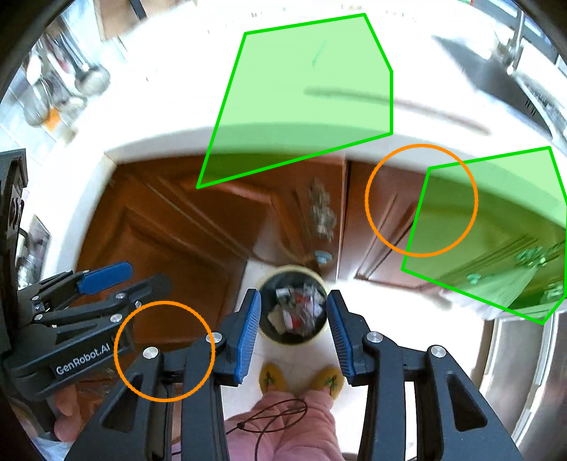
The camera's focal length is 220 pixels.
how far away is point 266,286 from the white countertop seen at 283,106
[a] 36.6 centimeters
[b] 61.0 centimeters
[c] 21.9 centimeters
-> [b] 61.0 centimeters
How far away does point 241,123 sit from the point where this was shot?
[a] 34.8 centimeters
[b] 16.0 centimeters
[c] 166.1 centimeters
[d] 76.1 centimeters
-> [b] 16.0 centimeters
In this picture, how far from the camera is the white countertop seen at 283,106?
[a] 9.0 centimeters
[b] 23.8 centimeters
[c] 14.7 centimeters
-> [c] 14.7 centimeters
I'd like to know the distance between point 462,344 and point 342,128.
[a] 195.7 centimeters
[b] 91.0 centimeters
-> [b] 91.0 centimeters
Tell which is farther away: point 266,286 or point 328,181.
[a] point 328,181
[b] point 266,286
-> [b] point 266,286
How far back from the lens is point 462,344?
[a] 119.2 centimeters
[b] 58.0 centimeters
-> [b] 58.0 centimeters
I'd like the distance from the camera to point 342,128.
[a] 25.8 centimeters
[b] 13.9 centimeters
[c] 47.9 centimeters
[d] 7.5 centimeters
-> [b] 13.9 centimeters
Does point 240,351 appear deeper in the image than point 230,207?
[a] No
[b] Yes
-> [a] No
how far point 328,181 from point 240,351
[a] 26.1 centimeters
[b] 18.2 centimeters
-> [b] 18.2 centimeters
